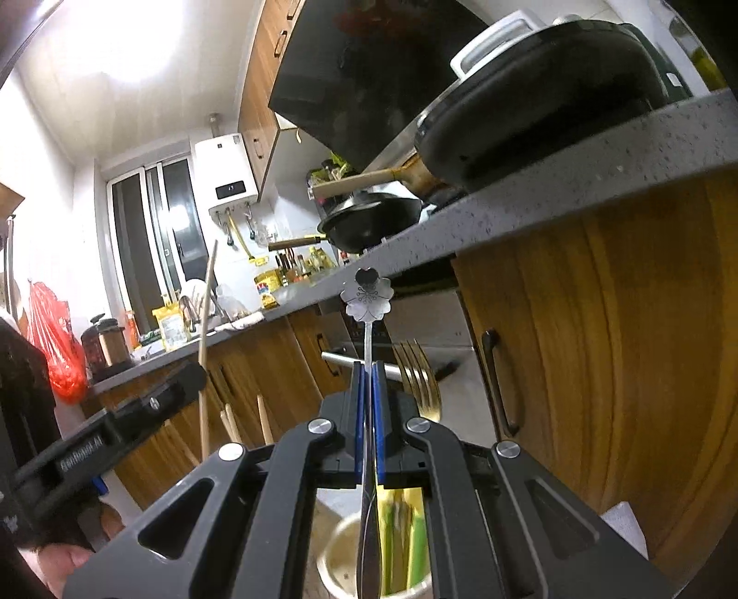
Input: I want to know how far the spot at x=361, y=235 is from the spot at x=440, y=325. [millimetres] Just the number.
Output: 613
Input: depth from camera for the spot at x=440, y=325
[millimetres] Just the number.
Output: 372
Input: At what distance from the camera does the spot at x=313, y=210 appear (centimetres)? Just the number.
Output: 168.6
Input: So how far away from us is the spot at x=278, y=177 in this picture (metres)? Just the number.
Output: 1.535
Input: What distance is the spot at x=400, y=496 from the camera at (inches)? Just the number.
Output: 5.3
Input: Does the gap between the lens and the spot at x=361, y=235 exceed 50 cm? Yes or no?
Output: yes
